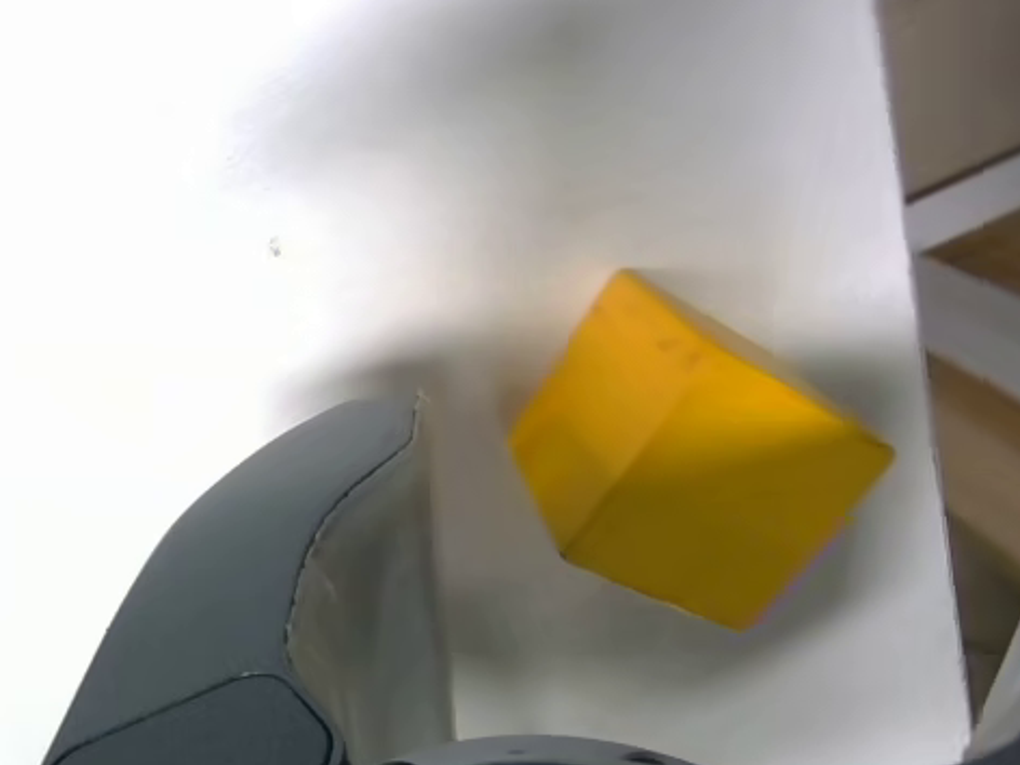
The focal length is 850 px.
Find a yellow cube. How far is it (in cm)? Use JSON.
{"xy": [692, 476], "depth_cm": 12.9}
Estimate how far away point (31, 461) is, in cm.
15.5
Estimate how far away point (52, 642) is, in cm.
17.5
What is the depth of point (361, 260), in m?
0.14
